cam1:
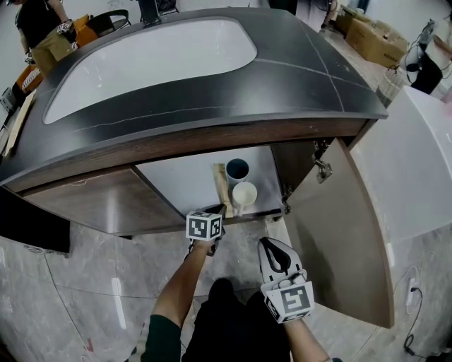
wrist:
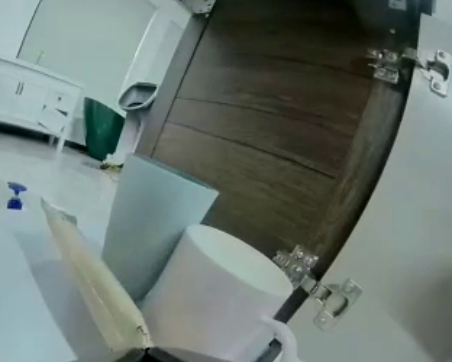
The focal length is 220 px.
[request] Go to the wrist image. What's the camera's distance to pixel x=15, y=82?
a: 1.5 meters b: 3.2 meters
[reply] a
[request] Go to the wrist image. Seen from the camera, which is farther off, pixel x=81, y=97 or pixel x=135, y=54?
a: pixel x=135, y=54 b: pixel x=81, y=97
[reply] a
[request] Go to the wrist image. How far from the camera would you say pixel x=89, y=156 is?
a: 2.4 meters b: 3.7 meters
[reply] a
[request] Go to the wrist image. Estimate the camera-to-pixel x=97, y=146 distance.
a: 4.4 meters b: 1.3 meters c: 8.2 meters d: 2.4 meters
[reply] d
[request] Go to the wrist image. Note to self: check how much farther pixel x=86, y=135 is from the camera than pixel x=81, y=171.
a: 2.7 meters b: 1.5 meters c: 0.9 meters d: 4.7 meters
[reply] c
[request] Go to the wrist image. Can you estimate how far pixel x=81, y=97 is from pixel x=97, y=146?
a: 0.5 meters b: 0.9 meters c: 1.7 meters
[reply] b
